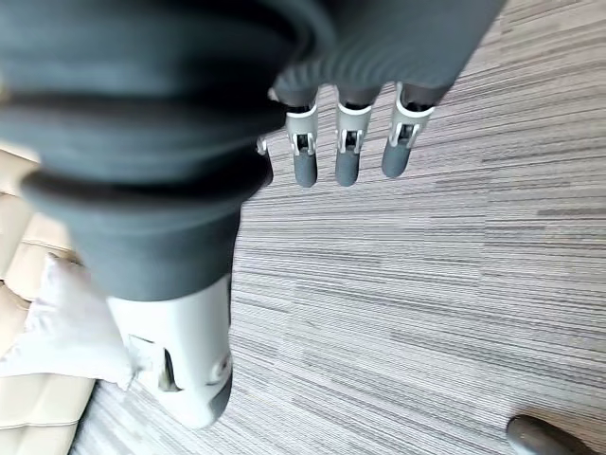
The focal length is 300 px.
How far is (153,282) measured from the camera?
0.206 ft

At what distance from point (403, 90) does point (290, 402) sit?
0.787 metres

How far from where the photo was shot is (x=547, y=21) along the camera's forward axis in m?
0.688

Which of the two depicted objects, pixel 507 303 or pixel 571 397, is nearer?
pixel 571 397

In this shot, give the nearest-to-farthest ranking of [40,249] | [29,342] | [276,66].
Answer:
[276,66]
[29,342]
[40,249]

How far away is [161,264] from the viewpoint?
6.1 cm

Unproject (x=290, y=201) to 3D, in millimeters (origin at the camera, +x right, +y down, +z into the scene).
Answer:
(6, -141, 997)

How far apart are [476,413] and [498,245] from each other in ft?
1.048

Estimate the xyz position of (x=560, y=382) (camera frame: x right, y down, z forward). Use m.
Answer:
(0.446, 0.227, 0.487)

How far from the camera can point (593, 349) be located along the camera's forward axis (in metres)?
0.477

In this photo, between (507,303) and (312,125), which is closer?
(312,125)

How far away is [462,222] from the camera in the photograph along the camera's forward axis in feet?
2.147

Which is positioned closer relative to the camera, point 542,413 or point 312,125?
point 312,125

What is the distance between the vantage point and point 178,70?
4.6 cm

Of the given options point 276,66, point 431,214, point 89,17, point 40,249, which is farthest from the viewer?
point 40,249

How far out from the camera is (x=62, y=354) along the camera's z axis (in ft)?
3.213

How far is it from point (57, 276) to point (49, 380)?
39.6cm

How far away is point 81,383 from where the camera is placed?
3.830 feet

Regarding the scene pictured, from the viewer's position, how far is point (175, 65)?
0.045 m

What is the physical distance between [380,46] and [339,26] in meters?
0.014

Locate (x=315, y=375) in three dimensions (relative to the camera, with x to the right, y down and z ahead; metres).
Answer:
(0.067, 0.323, 0.734)

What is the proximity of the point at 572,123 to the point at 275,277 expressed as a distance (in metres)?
0.771
